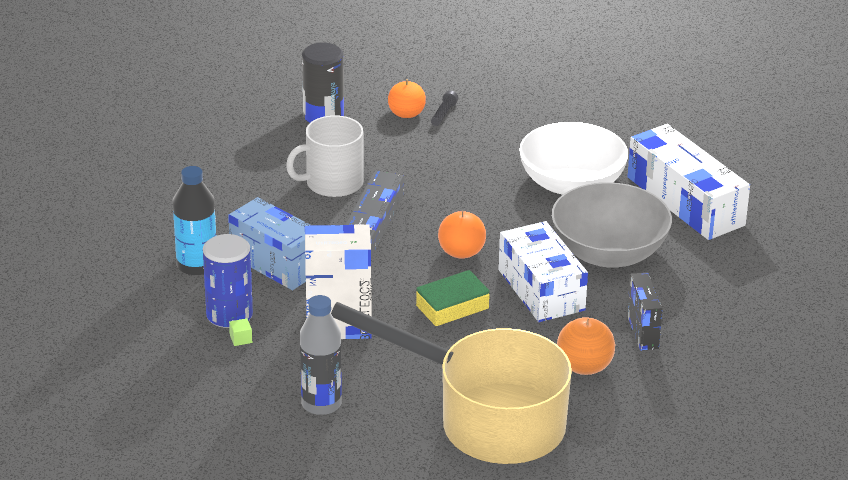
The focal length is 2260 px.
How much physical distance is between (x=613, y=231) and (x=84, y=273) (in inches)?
30.98

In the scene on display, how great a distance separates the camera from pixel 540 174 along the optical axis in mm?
3420

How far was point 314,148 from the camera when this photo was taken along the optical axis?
11.224 feet

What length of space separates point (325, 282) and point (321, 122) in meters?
0.435

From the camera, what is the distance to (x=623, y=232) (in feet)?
11.090

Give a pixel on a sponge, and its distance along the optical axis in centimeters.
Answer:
[452, 298], 319.6 centimeters

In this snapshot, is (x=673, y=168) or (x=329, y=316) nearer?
(x=329, y=316)

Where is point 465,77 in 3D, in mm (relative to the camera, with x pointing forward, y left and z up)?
(3749, -69, 270)

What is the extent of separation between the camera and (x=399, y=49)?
3.820 m

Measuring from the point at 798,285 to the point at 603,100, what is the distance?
562 mm

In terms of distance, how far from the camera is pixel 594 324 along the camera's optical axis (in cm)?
308.7

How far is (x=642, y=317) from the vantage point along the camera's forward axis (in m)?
3.127

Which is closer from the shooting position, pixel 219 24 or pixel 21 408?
pixel 21 408

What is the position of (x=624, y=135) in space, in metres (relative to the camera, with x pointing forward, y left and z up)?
(3.610, -0.321, 0.167)

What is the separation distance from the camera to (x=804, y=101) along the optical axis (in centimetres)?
370.0

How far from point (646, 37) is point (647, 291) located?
828mm

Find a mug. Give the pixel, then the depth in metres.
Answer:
[331,156], 3.416 metres

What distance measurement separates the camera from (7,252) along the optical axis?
3.331 m

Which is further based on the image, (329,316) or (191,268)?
(191,268)
